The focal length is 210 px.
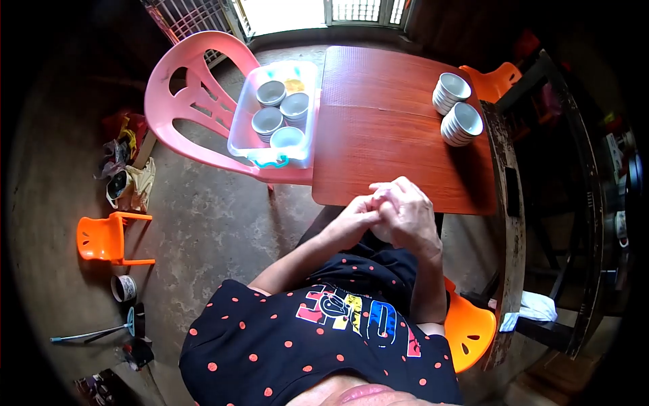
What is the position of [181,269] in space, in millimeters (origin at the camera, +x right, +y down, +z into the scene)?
(-910, 428, 1040)

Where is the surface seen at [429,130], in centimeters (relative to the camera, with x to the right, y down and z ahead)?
(31.6, -21.3, 54.2)

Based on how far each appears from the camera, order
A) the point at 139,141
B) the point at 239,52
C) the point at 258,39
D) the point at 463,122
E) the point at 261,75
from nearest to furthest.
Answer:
the point at 463,122
the point at 239,52
the point at 261,75
the point at 139,141
the point at 258,39

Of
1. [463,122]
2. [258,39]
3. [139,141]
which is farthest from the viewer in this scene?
[258,39]

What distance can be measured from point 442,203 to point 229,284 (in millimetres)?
546

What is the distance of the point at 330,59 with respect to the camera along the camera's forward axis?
1.941 ft

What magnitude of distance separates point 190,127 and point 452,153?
1.552 m

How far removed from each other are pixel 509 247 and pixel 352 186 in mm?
607

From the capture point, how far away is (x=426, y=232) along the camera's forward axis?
27.9 cm

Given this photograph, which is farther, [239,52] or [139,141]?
[139,141]

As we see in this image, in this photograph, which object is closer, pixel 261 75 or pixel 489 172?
pixel 489 172

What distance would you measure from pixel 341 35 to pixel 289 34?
15.35 inches

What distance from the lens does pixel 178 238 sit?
1.086 m

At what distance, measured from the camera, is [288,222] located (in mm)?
1087

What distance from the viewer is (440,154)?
52.2 cm

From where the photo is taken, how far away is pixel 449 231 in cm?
106.4

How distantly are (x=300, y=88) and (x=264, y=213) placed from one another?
27.12 inches

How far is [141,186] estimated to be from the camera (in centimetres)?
109.0

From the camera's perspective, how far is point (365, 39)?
119.1 cm

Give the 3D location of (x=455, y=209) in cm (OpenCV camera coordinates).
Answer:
(36.7, 2.1, 50.2)

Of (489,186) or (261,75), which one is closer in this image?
(489,186)

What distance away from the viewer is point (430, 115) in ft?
1.808

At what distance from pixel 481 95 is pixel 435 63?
23.79 inches
